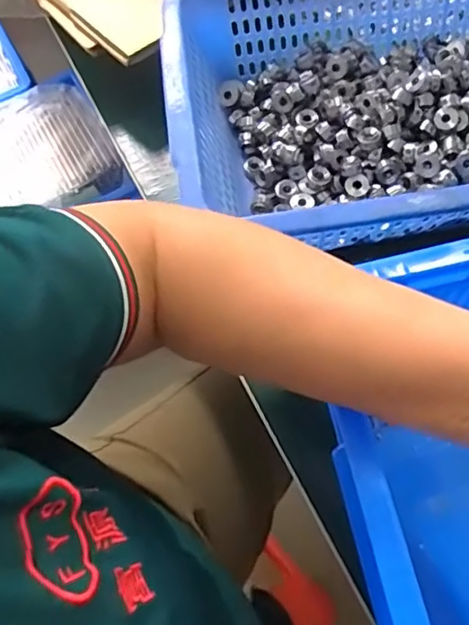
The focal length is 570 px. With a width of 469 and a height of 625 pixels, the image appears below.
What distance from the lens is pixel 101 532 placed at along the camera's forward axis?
0.854 ft

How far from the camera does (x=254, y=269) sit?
0.302 meters

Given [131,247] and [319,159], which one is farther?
[319,159]

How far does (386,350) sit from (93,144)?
85.8 cm

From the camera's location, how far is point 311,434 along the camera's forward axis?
1.379 feet

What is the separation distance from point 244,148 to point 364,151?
0.372ft

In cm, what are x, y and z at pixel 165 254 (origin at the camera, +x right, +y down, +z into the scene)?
(-3.6, -3.3, 31.1)

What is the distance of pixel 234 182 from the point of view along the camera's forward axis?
1.574 ft

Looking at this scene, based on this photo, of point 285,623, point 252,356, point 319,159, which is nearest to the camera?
point 252,356

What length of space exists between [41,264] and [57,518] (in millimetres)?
105

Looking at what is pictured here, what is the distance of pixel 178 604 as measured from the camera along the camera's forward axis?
10.88 inches

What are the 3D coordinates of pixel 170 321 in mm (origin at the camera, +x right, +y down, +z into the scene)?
(-33, 3, 320)

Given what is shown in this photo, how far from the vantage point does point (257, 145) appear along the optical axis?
51.4 cm

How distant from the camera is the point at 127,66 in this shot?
52.6 cm

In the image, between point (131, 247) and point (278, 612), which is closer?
point (131, 247)

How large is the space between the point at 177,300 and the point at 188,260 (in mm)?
22

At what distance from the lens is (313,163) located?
1.577 feet

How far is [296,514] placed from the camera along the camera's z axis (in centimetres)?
109.3

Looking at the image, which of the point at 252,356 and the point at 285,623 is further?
the point at 285,623

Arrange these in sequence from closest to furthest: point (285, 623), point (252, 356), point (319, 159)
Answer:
1. point (252, 356)
2. point (319, 159)
3. point (285, 623)

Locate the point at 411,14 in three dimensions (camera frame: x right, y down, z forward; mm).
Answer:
(167, -281, 498)

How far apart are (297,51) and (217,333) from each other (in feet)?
1.136

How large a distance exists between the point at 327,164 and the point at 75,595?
14.40 inches
